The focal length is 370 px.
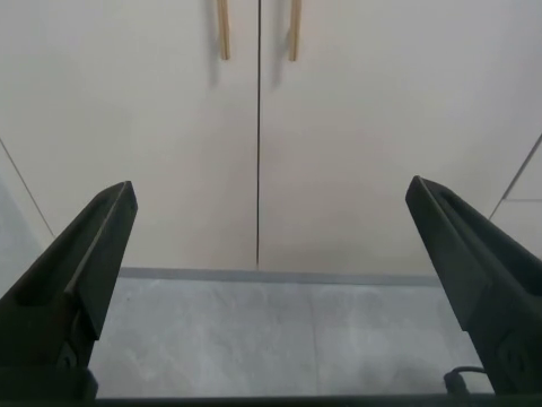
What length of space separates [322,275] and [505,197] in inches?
14.37

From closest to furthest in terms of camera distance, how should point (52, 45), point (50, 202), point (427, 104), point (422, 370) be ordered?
point (52, 45) → point (427, 104) → point (50, 202) → point (422, 370)

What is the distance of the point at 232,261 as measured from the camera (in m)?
0.71

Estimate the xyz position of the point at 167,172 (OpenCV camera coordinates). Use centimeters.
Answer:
(-15.7, -4.7, 55.3)

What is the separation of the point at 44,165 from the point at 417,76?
0.53 m

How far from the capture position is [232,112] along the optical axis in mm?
484

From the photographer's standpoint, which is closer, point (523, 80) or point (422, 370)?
point (523, 80)

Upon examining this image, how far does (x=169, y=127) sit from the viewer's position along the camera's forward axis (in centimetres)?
49.7

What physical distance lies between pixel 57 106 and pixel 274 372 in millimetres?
566

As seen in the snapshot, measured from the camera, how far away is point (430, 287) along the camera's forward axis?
2.681 feet

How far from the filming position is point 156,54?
0.43 metres

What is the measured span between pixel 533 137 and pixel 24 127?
2.282 feet

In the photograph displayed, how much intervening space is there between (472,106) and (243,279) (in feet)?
1.76

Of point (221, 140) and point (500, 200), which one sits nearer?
point (221, 140)

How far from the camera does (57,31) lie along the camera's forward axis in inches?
15.90

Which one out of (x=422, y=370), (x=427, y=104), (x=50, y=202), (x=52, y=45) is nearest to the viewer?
(x=52, y=45)

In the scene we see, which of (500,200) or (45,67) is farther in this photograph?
(500,200)

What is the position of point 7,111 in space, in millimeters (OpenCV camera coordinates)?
(-354, -124, 473)

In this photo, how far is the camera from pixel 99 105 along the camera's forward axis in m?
0.47

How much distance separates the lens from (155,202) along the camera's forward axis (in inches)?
23.46

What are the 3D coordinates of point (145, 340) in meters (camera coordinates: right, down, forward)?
(-0.248, 0.270, 0.709)

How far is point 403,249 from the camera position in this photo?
2.252 ft

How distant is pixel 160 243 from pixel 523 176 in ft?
1.94
